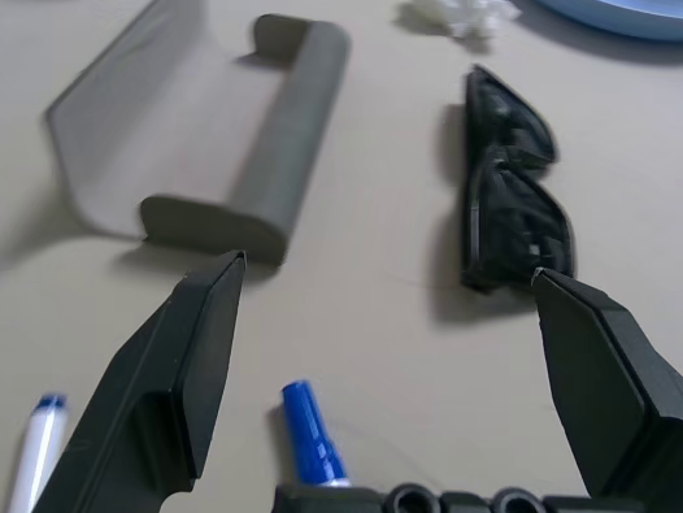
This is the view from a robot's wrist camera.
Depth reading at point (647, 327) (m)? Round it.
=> 0.20
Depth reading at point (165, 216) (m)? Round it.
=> 0.20
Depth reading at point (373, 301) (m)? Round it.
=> 0.20
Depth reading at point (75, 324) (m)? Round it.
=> 0.18
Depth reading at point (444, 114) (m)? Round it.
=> 0.29
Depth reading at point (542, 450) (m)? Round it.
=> 0.17
